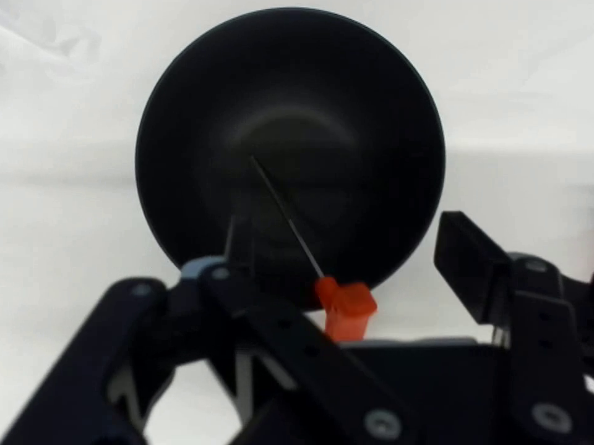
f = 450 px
how much farther the surface at x=309, y=86 is than the surface at x=234, y=263 (millimetres)	204
the bowl @ x=292, y=68 range from camera (millimetres)	318
real distance the surface at x=246, y=44 to the bowl @ x=292, y=68 (millimetres)	37
larger camera distance the surface at x=83, y=135 or the surface at x=205, y=241	surface at x=83, y=135
the surface at x=536, y=79 camera depth (millimetres)	333
camera range to the surface at x=283, y=117 (millimetres)	332
